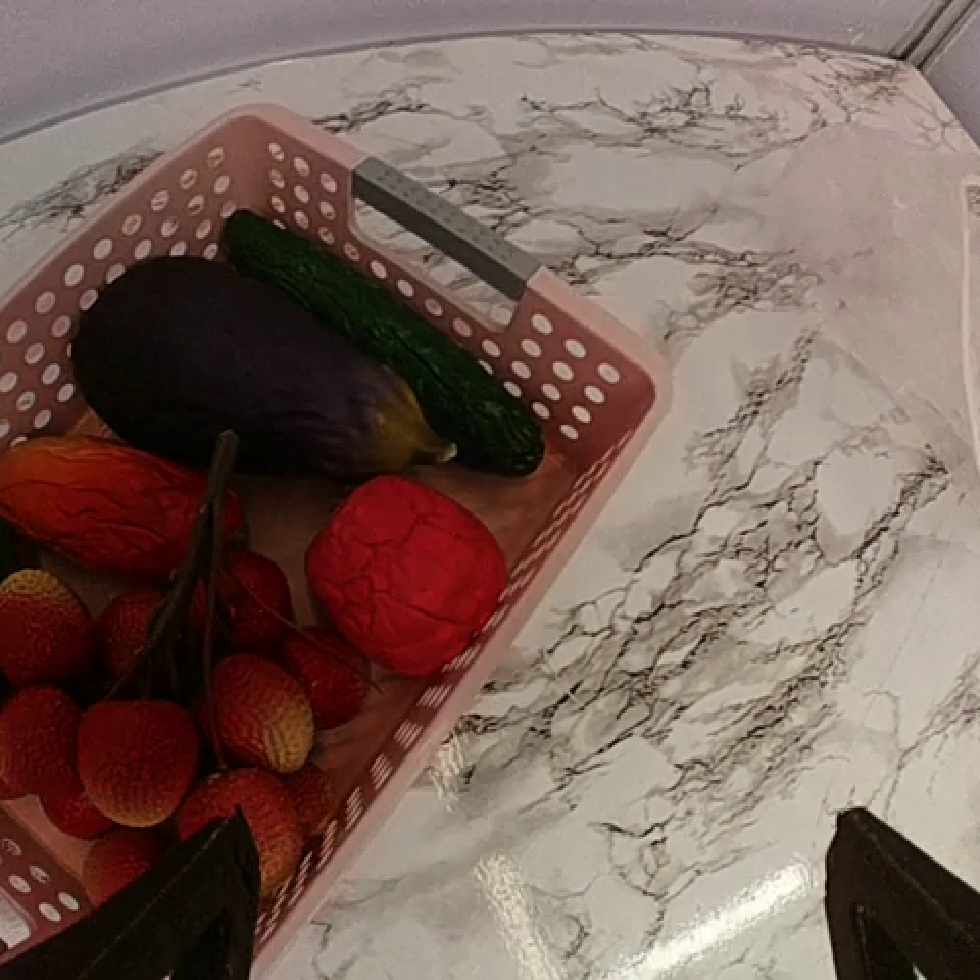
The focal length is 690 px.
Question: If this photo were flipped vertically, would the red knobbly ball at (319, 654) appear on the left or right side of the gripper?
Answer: Left

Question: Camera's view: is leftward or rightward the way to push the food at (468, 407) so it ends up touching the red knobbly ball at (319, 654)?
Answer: Leftward

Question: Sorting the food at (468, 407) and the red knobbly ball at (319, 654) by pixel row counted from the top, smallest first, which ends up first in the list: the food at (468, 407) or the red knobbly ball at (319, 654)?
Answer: The food

